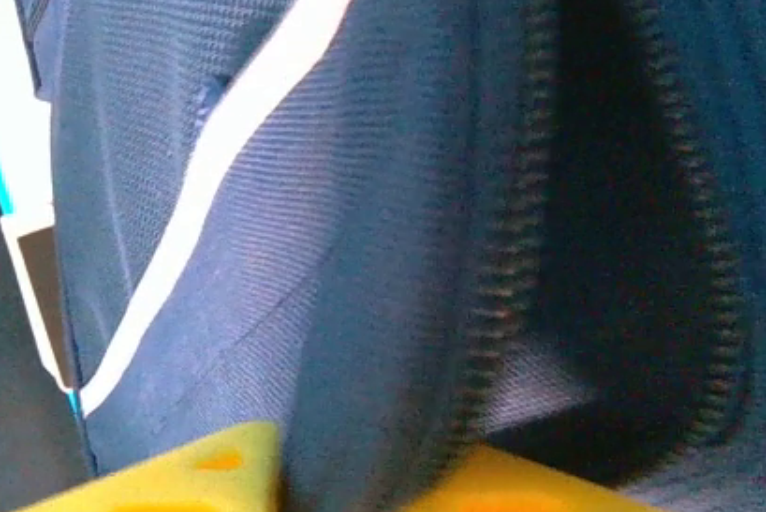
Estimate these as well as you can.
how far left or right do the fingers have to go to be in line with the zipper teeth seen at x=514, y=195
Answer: It's 17 millimeters right.
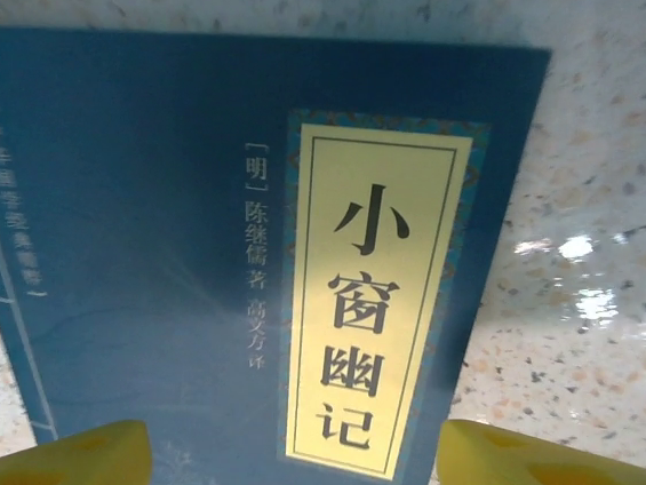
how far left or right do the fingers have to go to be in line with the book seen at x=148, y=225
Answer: It's 34 millimeters left.
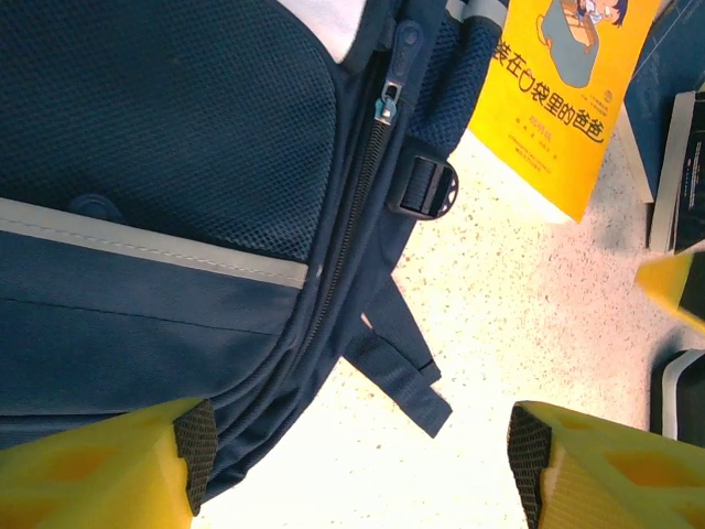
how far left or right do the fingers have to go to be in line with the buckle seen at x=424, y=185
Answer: It's 32 millimeters right.
